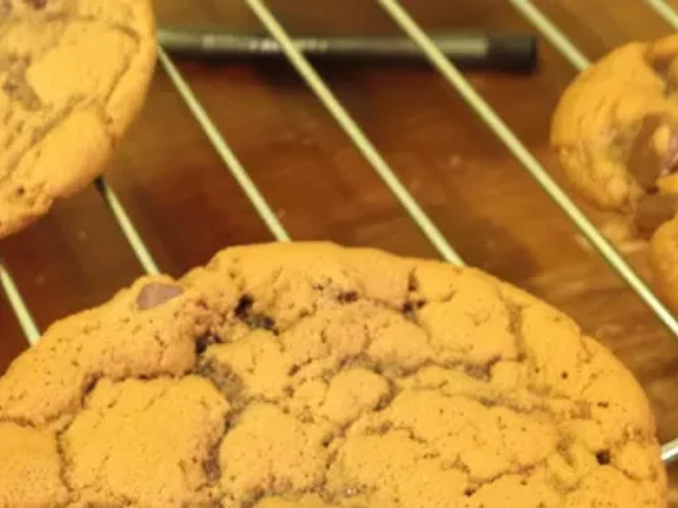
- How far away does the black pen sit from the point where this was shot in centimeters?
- 30 cm.
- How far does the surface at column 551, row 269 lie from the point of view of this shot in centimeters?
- 27 cm.
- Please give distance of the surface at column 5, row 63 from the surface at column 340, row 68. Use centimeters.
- 7 cm.
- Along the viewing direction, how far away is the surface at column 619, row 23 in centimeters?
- 30 cm.
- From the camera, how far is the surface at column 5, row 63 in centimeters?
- 26 cm.
